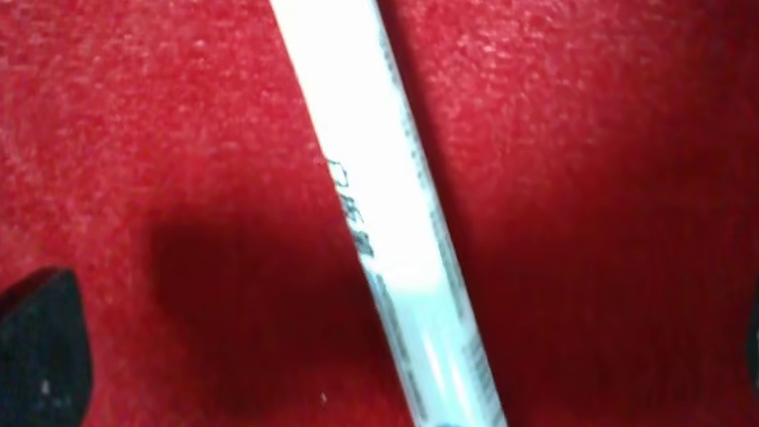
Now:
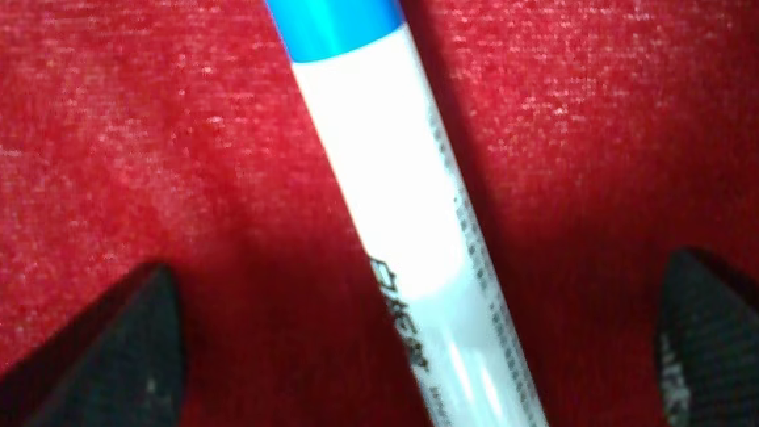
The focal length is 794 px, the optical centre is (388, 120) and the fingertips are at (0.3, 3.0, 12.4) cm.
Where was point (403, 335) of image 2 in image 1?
[353, 229]
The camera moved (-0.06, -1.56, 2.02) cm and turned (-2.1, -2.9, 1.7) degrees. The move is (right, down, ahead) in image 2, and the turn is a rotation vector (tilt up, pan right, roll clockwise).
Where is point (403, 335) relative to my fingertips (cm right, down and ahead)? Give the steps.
Match in image 1: (353, 229)
Lens distortion: small
With the camera's turn undone = (353, 229) rotated by (2.1, 2.9, -1.7) degrees = (396, 200)
Disparity in y = 200 − 335 = -135 px
Pixels from centre = 200 − 120 = 80 px
Depth = (focal length × move down − pixels from centre × move ahead) / disparity = (794 × (-1.56) − 80 × 2.02) / (-135) = (-1238.64 − 161.6) / (-135) = -1400.24 / (-135) = 10.4 cm
Right of the camera = (x − centre x) × depth / focal length = (403 − 388) × 10.4 / 794 = 0.2 cm
Down from the camera = (y − centre y) × depth / focal length = (335 − 120) × 10.4 / 794 = 2.8 cm
Offset = (right, down, depth) − fingertips = (0.2, 2.8, 10.4) − (0.3, 3.0, 12.4) = (-0.1, -0.2, -2.0) cm
Between the fingers? yes
